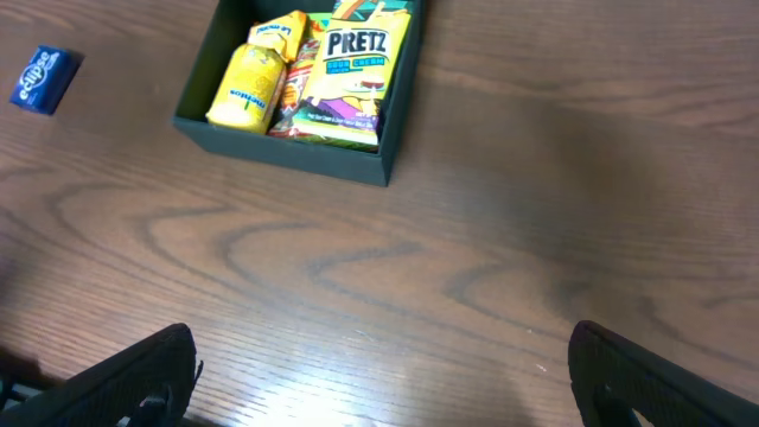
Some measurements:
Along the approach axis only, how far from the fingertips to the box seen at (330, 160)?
27.2 centimetres.
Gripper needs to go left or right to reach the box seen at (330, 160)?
Left.
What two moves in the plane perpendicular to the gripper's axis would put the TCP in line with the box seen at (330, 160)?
Left 4.4 centimetres, down 3.4 centimetres.
